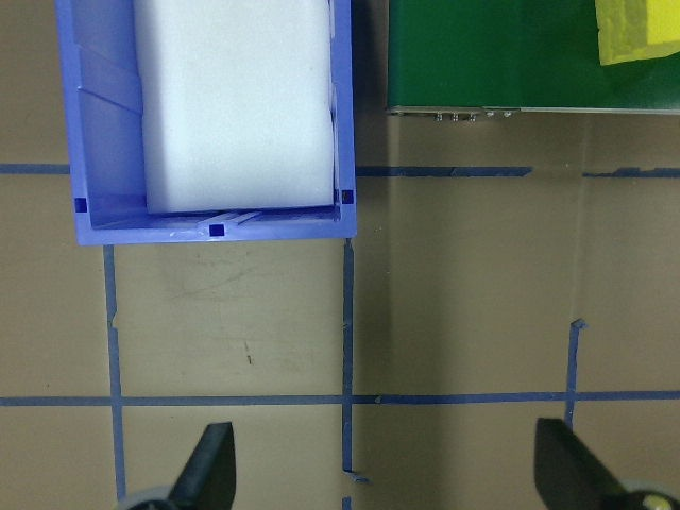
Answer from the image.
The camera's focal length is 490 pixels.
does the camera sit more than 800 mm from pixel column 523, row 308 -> nope
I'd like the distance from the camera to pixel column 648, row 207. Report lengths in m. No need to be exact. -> 0.50 m
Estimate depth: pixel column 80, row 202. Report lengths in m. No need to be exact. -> 0.34 m
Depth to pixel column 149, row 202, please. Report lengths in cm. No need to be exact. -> 45 cm
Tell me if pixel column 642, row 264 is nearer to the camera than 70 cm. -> yep
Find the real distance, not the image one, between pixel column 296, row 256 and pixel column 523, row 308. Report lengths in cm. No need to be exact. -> 24 cm
